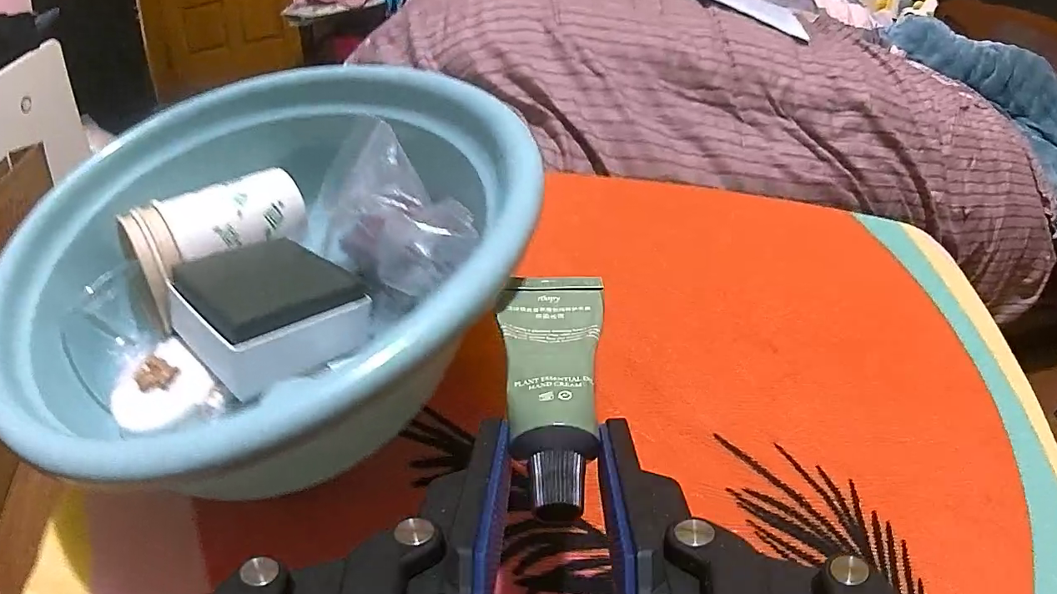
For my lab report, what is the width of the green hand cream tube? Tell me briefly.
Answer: roughly 0.021 m
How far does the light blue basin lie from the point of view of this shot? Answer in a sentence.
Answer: It's 0.234 m away.
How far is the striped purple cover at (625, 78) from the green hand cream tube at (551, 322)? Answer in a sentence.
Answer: It comes to 0.461 m.
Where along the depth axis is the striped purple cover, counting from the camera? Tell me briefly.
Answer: 0.523 m from the camera.
